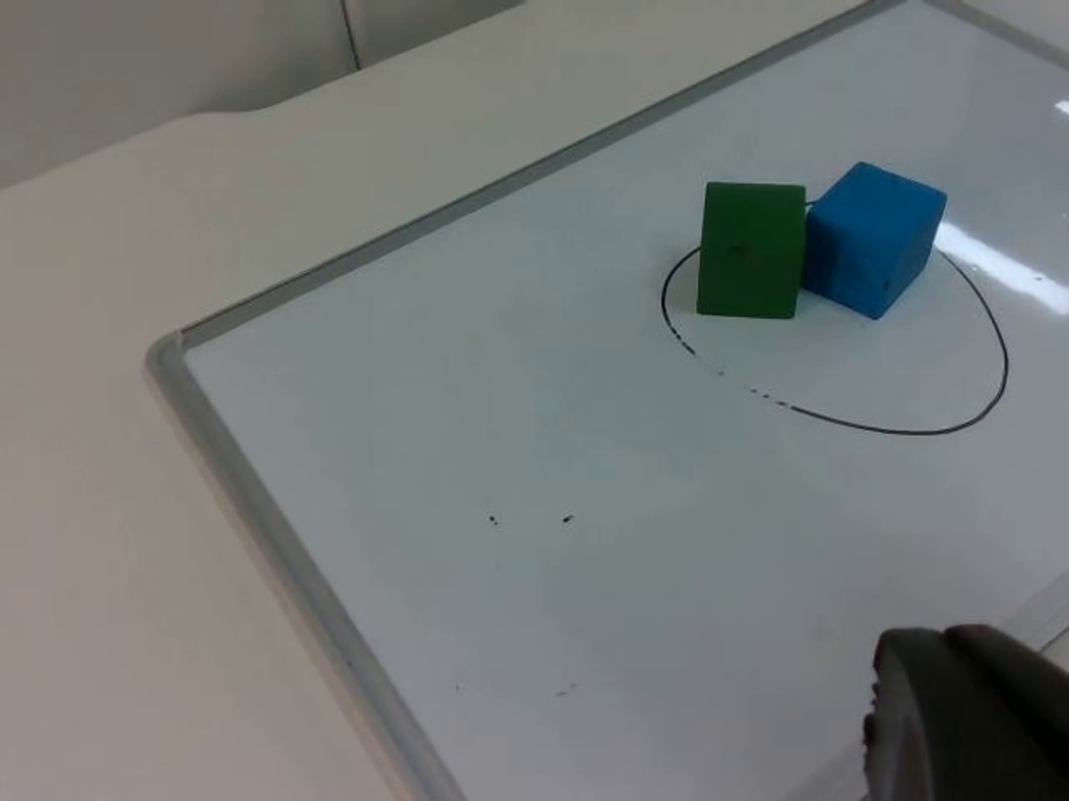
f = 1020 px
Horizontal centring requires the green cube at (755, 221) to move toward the left.
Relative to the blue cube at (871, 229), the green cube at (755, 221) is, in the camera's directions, 54 millimetres to the left, 6 millimetres up and 7 millimetres forward.
